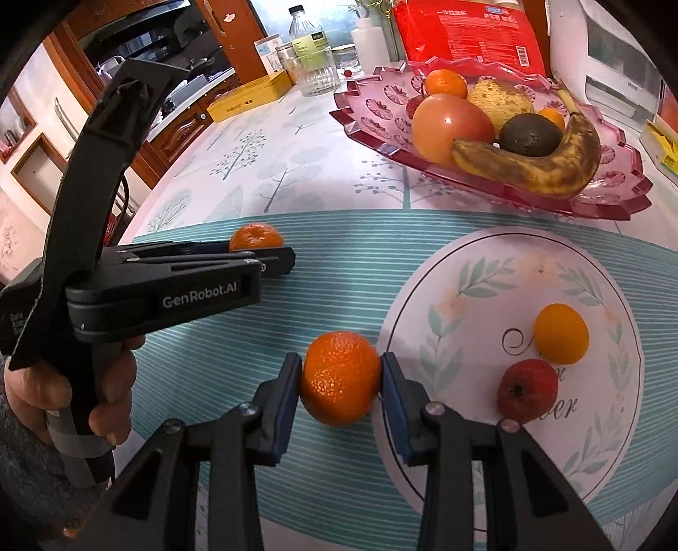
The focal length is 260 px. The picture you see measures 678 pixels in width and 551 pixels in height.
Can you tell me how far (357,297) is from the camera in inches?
6.43

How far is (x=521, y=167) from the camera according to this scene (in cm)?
11.9

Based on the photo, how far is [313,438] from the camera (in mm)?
129

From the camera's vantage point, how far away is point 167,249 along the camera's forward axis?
14.4 centimetres

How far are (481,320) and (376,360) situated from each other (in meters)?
0.070

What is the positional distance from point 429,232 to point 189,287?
0.152 meters

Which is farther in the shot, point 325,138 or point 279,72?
point 279,72

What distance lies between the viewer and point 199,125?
1.128 metres

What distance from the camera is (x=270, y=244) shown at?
0.163 meters

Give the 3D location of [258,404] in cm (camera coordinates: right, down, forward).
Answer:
(-2.9, 4.0, 8.2)

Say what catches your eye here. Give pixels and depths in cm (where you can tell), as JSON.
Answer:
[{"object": "small yellow-orange fruit", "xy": [561, 333], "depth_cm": 9.2}, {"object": "white plate", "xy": [487, 263], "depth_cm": 14.9}, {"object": "small red fruit", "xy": [528, 389], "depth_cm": 8.7}, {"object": "pink glass dish", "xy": [373, 101]}]

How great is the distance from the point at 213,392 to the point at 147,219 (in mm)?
338

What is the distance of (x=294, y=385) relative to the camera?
0.334 feet

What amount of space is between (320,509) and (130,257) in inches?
6.67

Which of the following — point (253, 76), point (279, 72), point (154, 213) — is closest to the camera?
point (154, 213)

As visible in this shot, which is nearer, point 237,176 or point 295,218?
point 295,218

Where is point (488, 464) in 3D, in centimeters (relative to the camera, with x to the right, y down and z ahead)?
(4.8, 5.7, 6.0)

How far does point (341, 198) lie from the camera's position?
0.685 ft
